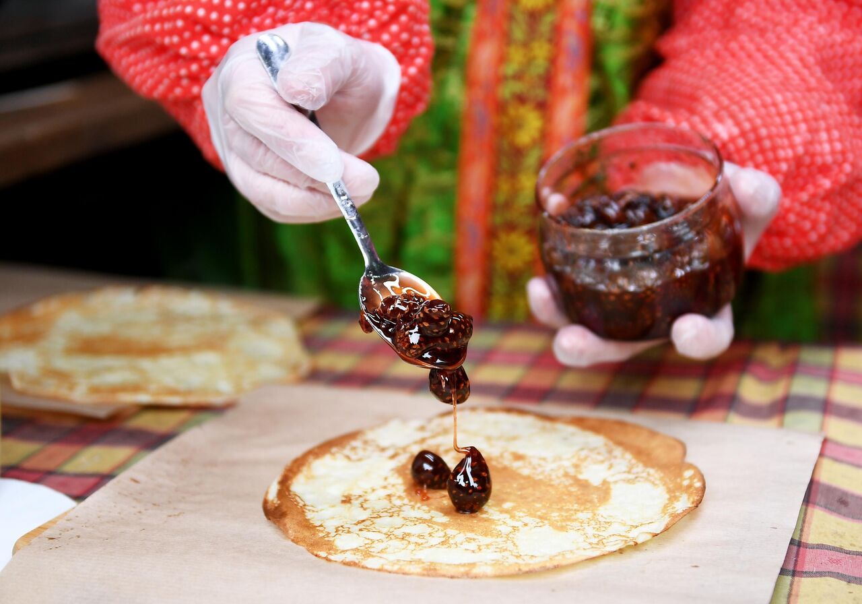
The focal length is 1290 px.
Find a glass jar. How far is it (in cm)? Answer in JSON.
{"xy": [648, 251], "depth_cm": 61.5}
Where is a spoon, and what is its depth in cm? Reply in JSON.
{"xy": [376, 267], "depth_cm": 61.9}
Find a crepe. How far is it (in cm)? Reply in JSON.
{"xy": [522, 509], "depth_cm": 60.7}
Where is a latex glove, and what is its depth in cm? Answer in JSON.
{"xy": [687, 325], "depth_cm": 63.3}
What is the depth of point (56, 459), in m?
0.69
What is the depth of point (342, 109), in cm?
67.0
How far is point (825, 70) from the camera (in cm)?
71.2
